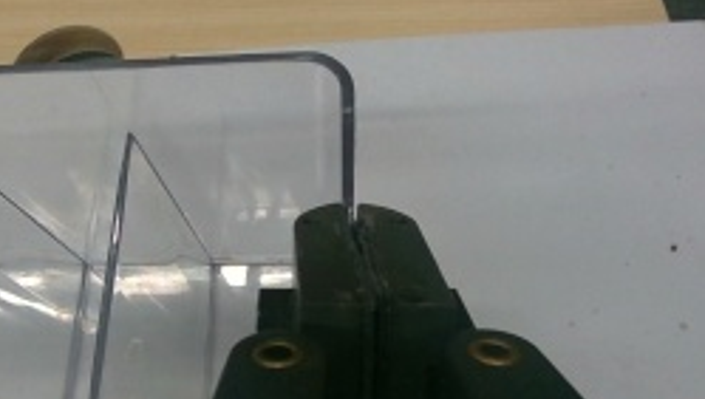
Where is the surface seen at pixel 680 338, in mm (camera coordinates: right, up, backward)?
(94, -40, -185)

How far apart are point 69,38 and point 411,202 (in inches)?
6.48

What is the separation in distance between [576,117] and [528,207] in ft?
0.12

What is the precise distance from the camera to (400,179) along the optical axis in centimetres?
20.4

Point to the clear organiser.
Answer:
(49, 250)

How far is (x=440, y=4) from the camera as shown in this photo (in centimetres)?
26.0

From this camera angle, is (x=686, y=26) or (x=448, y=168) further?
(x=686, y=26)

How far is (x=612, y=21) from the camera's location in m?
0.26

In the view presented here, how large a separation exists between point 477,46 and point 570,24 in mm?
54

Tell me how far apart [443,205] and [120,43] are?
152 mm

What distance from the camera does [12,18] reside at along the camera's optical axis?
25.9cm

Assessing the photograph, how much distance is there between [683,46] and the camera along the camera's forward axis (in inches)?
8.88

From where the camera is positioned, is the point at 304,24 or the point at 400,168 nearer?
the point at 400,168

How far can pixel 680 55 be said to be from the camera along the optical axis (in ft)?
0.74

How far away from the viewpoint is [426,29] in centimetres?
25.4

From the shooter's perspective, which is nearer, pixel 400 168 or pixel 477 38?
pixel 400 168

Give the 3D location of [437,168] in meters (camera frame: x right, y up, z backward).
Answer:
(0.027, 0.010, -0.206)

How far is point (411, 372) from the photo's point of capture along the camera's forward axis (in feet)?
0.26
